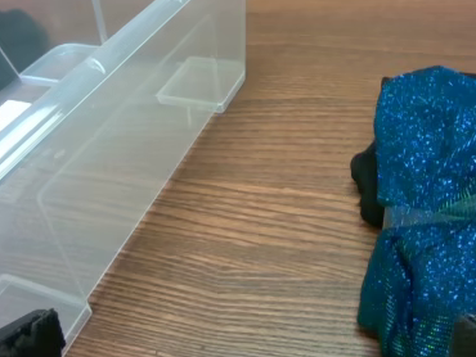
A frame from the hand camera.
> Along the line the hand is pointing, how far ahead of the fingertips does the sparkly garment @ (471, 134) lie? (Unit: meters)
0.130m or so.
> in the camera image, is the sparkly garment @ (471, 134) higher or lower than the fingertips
In the camera image, the sparkly garment @ (471, 134) appears higher than the fingertips.
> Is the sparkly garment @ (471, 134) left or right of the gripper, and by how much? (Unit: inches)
Maybe 4.3in right.
